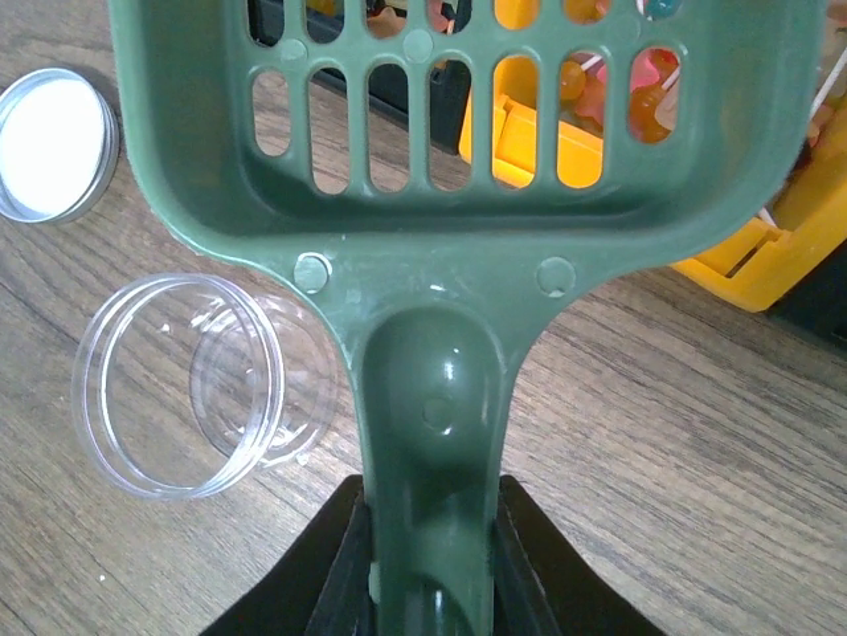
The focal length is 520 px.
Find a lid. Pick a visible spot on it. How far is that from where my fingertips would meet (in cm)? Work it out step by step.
Where the fingertips would meet: at (429, 504), depth ≈ 9.5 cm
Lid: at (60, 138), depth ≈ 28.0 cm
Ahead = object depth - fingertip depth = 28.0 - 9.5 = 18.5 cm
Right of the fingertips ≈ -19.9 cm
Down from the fingertips ≈ -13.3 cm
Total distance = √(ahead² + right² + down²) = √(18.5² + (-19.9)² + (-13.3)²) = 30.3 cm
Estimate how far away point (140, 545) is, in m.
0.252
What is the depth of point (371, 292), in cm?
7.1
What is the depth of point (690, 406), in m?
0.197
